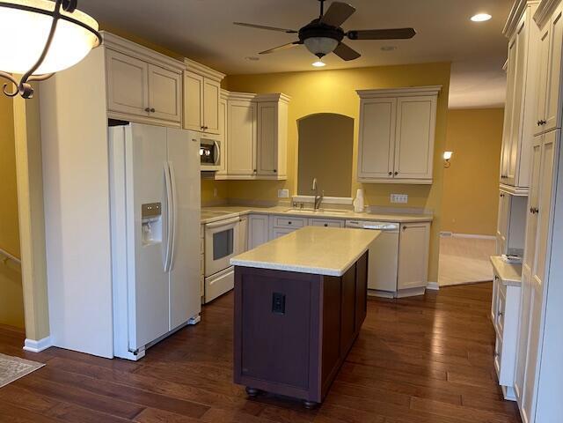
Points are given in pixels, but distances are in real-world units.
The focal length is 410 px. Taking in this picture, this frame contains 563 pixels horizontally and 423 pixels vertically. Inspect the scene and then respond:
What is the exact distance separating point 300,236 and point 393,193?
226cm

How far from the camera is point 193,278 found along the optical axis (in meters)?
3.83

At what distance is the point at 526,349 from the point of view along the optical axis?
7.85 ft

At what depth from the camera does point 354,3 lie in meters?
3.22

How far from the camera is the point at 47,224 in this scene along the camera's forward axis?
3.31 m

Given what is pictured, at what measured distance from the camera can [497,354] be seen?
9.64 ft

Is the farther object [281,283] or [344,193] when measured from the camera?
[344,193]

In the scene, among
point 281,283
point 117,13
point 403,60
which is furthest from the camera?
point 403,60

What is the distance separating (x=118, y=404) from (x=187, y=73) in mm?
3057

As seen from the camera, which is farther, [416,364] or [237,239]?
[237,239]

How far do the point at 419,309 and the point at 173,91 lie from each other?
11.0 ft

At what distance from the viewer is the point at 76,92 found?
309 centimetres

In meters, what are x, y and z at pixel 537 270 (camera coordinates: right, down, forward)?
(1.38, 0.32, 2.24)

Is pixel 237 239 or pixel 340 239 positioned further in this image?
pixel 237 239

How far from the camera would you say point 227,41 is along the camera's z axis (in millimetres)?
4277

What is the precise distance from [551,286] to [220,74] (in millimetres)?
3975

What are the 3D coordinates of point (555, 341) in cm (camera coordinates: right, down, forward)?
(137, 65, 208)

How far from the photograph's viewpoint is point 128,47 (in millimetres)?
3242

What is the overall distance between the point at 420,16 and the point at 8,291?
446 centimetres

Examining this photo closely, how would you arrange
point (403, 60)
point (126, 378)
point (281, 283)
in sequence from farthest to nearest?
point (403, 60)
point (126, 378)
point (281, 283)

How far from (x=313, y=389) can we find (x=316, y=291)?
607 millimetres

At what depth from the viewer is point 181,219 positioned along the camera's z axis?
358cm

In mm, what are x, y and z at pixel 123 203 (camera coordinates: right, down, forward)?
(-1167, -62, 3066)
